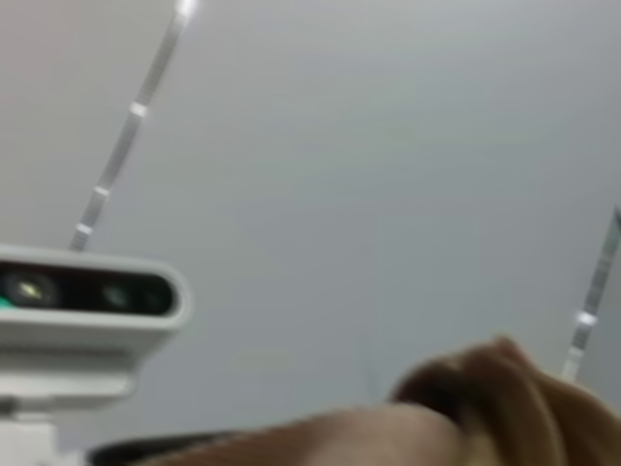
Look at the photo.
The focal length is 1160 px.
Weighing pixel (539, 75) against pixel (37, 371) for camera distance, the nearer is pixel (37, 371).
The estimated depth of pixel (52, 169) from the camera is 840 millimetres.
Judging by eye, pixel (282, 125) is 912 millimetres from the camera.
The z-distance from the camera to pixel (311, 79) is 926 millimetres.
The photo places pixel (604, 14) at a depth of 1048 millimetres.
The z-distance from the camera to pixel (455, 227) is 961 millimetres.
